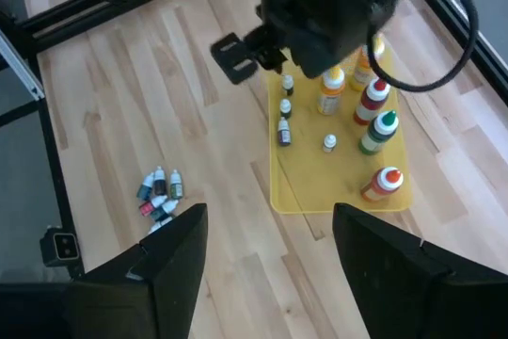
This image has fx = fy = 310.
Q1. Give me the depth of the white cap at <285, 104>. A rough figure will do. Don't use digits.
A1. Four hundred eighty millimetres.

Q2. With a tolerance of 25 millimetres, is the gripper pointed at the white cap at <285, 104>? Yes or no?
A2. No.

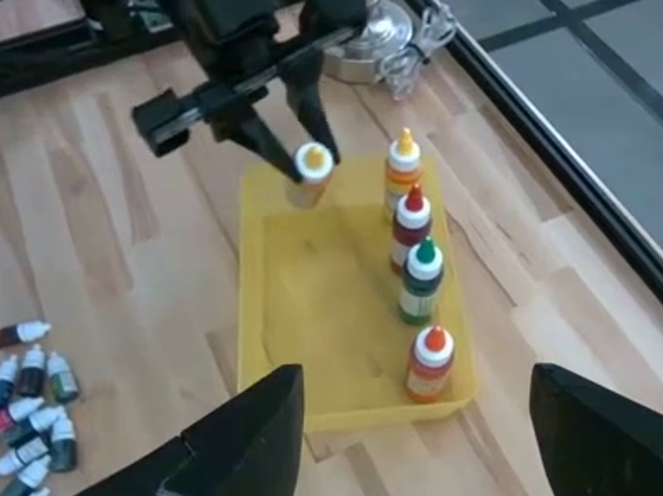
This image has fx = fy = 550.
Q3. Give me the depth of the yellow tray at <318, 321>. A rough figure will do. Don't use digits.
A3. Five hundred eighteen millimetres.

